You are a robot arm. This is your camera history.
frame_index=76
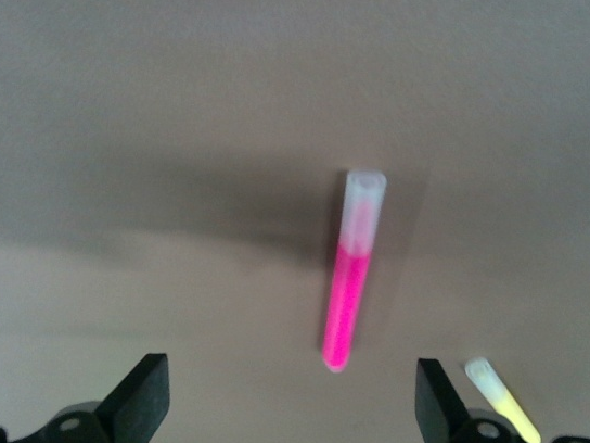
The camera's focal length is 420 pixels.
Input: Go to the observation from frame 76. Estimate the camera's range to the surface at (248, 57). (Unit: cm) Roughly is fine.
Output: 14
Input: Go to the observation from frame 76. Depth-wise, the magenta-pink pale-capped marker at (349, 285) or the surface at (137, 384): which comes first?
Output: surface at (137, 384)
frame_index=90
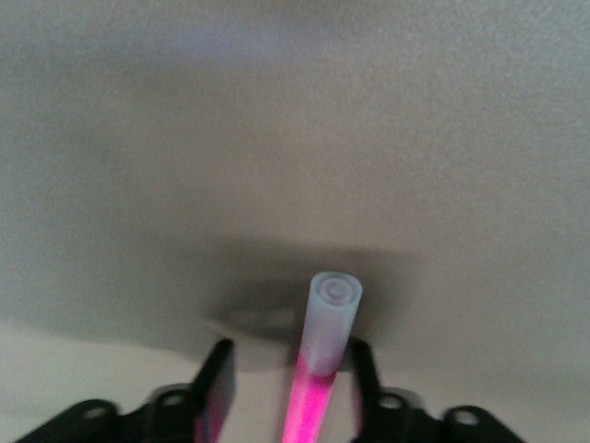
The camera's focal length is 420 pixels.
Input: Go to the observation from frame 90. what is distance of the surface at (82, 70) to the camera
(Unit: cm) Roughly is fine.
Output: 9
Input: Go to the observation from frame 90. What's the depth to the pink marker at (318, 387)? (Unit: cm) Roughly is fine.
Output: 15
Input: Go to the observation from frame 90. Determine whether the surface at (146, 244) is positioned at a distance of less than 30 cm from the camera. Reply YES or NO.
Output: YES
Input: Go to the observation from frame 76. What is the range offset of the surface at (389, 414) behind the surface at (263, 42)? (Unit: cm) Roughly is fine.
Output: 17
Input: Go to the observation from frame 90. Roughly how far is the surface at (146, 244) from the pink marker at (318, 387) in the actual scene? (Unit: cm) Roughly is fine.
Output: 8
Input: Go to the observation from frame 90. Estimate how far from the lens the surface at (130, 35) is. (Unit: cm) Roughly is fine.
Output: 9
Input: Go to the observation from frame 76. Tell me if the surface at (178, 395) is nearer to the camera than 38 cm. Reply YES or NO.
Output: YES
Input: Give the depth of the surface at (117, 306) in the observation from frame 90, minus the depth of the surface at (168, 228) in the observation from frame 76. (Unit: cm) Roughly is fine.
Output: -5
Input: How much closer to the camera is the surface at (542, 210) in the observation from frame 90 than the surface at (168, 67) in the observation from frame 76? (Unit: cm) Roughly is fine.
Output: 3
